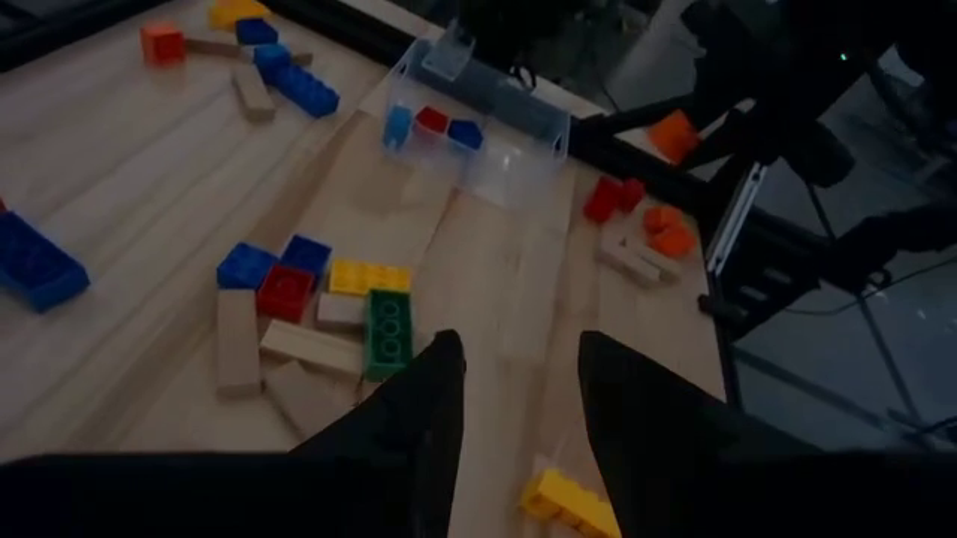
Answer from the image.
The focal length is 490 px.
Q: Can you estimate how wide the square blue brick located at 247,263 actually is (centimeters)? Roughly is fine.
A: Around 3 cm, I'd say.
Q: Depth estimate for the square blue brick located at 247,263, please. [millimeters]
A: 357 mm.
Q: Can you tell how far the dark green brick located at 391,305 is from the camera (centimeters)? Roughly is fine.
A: Close to 36 cm.
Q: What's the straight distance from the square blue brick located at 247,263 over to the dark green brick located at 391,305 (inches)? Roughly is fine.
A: About 4 in, straight-line.
